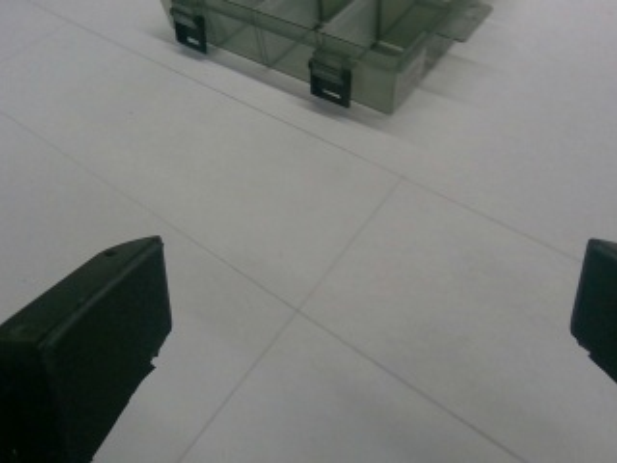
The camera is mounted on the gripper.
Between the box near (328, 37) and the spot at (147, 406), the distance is 20.0cm.
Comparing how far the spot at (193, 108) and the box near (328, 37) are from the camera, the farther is the spot at (193, 108).
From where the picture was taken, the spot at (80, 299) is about 6.7cm away.
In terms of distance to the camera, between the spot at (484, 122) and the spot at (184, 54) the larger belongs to the spot at (184, 54).
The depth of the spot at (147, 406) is 17.4cm.
